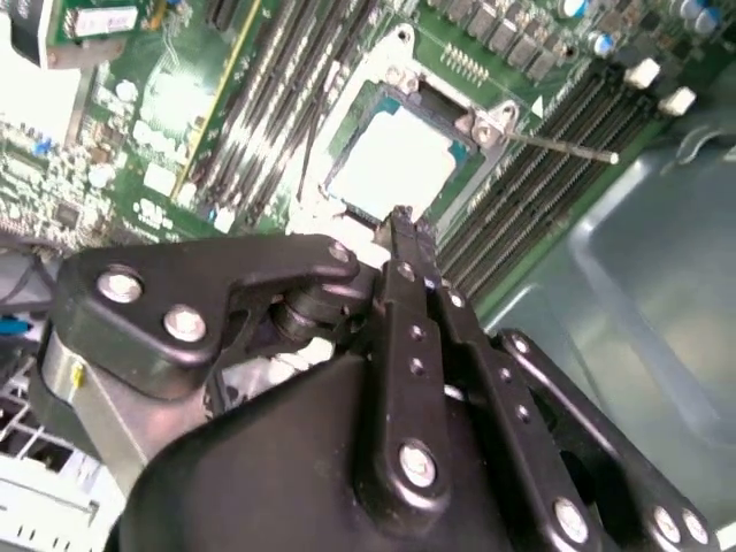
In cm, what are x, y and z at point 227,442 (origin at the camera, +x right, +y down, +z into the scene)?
(-1.8, 2.2, 5.9)

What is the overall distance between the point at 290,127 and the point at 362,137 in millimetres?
33

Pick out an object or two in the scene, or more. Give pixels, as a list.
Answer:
- thin locking lever [564, 148]

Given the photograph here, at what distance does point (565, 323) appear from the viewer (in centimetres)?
20.2

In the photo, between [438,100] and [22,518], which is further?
[22,518]

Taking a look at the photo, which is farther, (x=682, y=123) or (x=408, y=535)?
(x=682, y=123)

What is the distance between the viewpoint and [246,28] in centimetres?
15.8

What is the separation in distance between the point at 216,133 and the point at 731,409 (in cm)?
20.7

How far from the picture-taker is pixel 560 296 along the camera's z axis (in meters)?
0.214

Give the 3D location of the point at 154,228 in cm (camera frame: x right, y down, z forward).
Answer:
(-11.1, -2.4, 23.9)

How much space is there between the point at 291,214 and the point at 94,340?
168 mm

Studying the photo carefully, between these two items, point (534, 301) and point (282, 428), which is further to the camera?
point (534, 301)

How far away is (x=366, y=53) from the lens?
189mm

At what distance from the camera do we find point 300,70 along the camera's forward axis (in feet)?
0.632

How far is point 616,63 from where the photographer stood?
0.574 feet

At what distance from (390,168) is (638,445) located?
14.3cm

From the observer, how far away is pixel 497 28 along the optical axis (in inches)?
7.05

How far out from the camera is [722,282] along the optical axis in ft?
0.482
